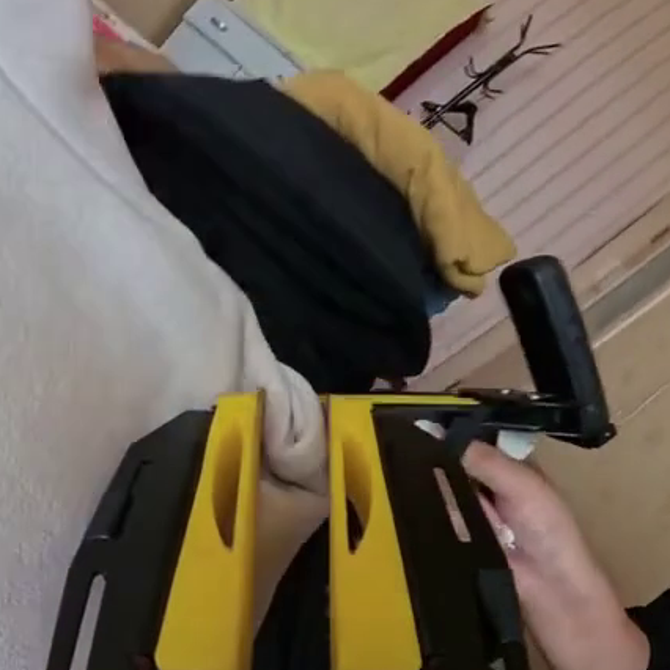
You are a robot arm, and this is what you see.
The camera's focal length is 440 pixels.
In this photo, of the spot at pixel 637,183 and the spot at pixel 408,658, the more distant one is the spot at pixel 637,183.
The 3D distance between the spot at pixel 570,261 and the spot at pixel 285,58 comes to 1.84 metres.
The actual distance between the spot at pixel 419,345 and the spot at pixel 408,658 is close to 0.34 metres.
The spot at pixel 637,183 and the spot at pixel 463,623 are 2.95 metres apart.
